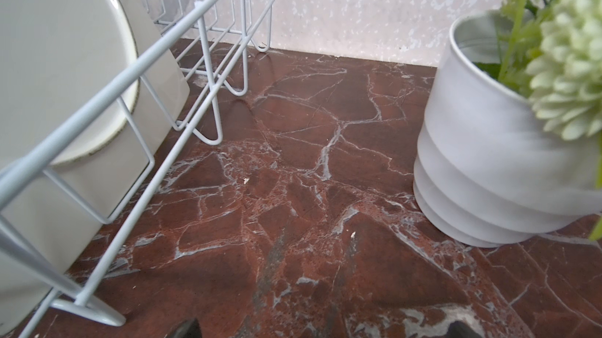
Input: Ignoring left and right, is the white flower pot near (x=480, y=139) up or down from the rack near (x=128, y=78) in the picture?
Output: down
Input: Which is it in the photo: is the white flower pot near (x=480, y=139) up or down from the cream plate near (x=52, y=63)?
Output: down
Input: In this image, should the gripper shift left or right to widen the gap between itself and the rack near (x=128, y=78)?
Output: right
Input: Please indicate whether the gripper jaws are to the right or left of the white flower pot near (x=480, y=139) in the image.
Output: left
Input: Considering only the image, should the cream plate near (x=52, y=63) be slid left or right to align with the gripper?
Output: right
